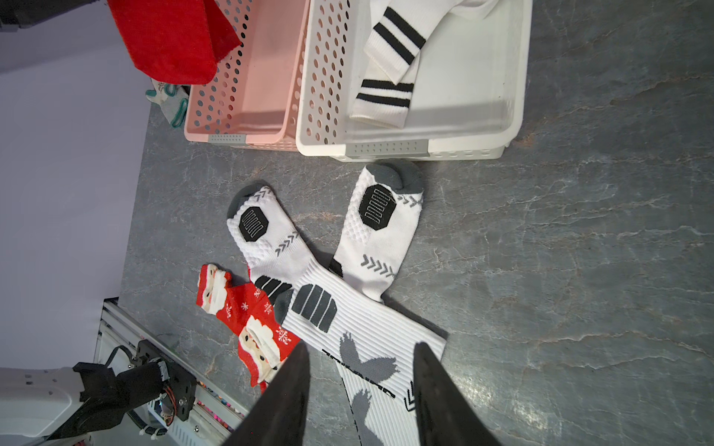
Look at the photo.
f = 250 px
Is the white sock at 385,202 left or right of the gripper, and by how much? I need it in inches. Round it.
right 1

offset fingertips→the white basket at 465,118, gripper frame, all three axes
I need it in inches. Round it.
right 4, then up 2, then forward 9

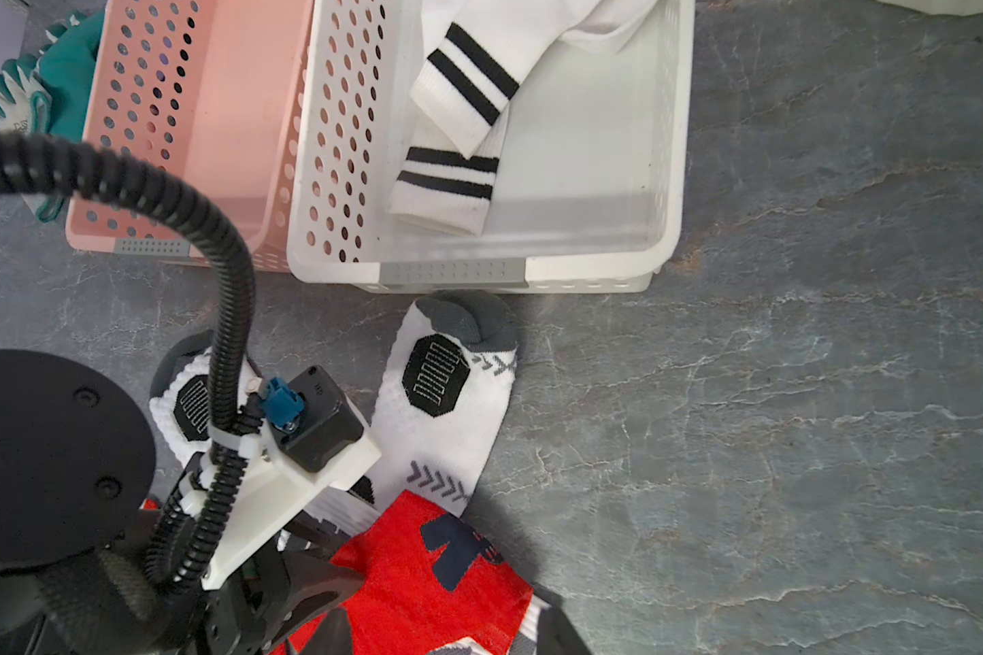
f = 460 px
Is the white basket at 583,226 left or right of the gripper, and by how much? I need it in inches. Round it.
right 3

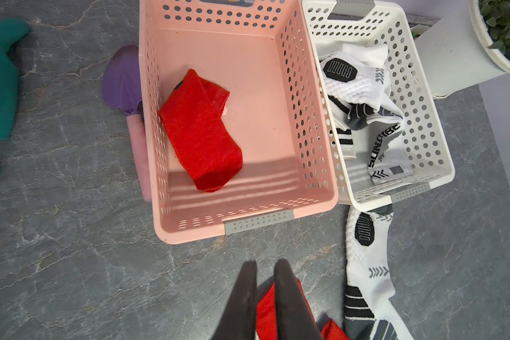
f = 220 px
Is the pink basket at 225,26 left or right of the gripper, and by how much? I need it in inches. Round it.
left 2

